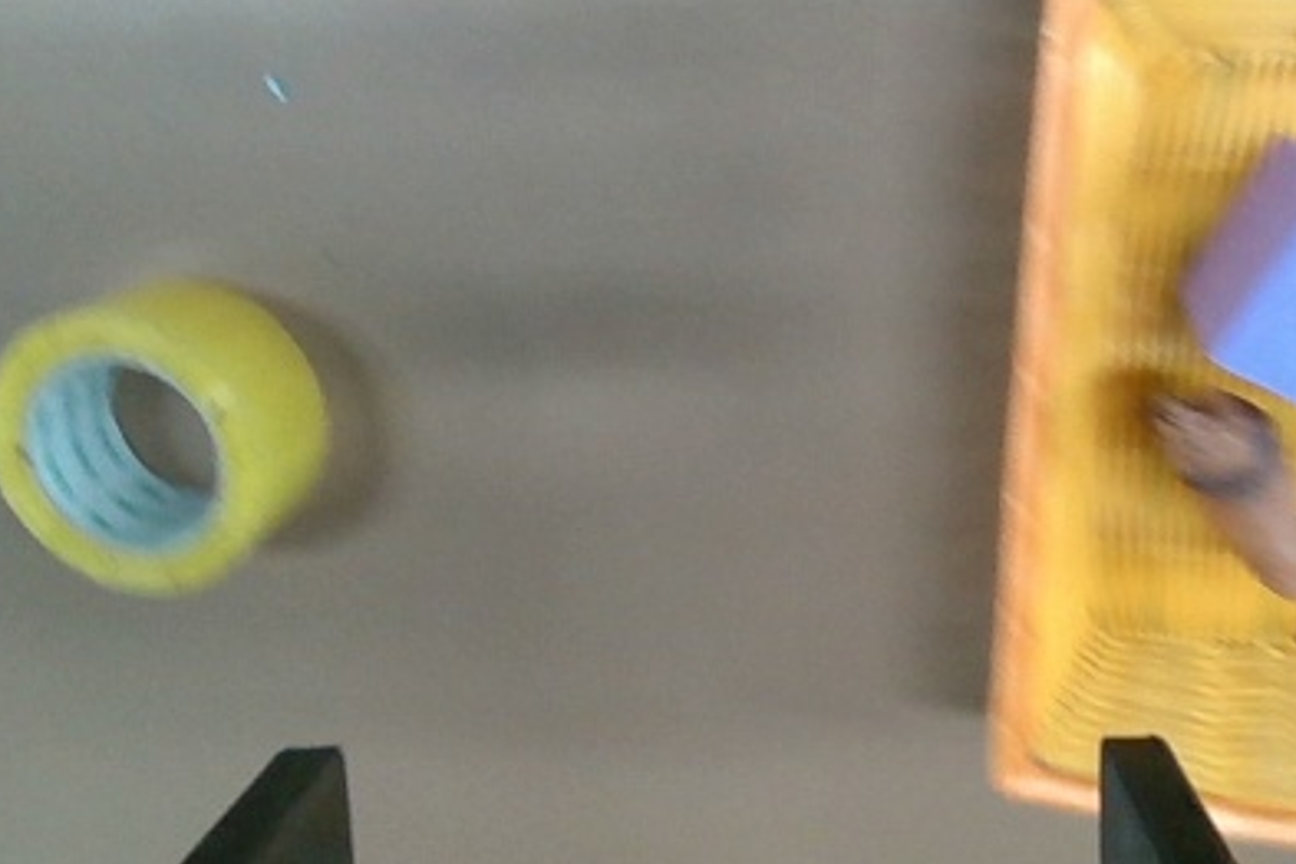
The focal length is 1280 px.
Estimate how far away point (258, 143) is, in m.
0.477
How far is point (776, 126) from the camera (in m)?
0.448
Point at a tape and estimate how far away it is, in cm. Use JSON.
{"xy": [143, 535], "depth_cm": 48.5}
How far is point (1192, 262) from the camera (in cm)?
42.5
